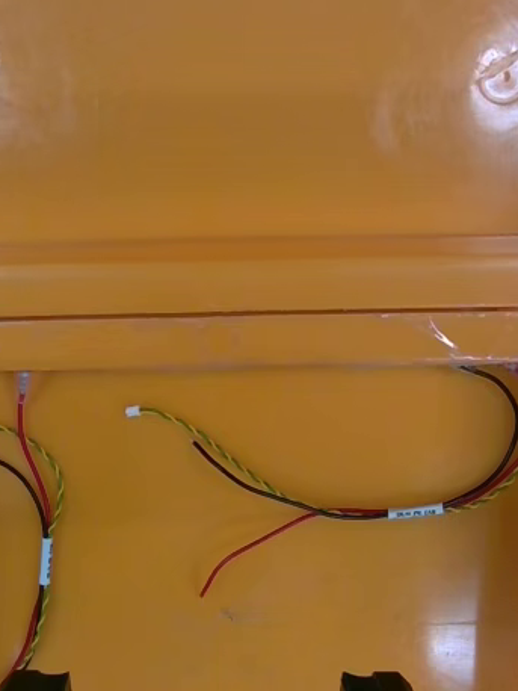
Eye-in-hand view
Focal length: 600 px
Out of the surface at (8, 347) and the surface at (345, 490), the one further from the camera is the surface at (345, 490).
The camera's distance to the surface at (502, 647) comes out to 282 millimetres.
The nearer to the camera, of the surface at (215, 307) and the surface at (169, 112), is the surface at (215, 307).
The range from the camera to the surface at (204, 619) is 266 millimetres.
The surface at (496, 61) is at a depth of 233 millimetres.
